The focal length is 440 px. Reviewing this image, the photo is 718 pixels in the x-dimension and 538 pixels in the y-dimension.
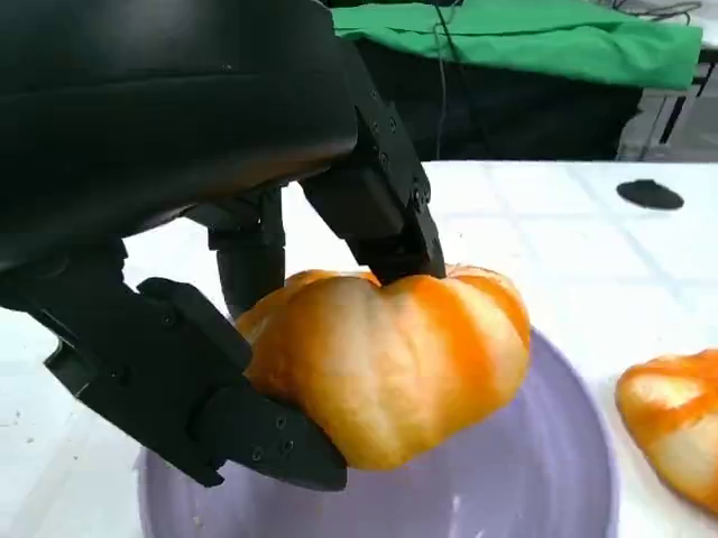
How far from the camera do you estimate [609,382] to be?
0.792ft

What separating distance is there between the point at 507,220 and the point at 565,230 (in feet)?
0.158

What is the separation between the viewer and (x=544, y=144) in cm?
63.2

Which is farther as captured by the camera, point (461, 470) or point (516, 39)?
point (516, 39)

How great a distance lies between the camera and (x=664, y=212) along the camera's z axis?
15.74 inches

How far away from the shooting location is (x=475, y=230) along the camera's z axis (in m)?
0.370

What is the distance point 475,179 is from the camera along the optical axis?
45.0cm

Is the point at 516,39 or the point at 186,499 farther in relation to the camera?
the point at 516,39

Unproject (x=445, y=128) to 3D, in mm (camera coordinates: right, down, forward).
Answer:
(114, -201, 620)

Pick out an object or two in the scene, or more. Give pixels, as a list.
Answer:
- bread (387,364)

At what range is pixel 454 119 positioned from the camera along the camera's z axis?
2.017 feet

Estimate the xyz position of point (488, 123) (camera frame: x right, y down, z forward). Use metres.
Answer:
(0.173, -0.207, 0.619)

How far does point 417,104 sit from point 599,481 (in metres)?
0.536

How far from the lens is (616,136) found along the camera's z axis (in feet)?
2.055

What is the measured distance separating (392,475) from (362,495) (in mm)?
16

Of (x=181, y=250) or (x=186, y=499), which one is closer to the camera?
(x=186, y=499)

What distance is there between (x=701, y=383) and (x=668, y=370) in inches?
0.61

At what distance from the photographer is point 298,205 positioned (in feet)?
1.304
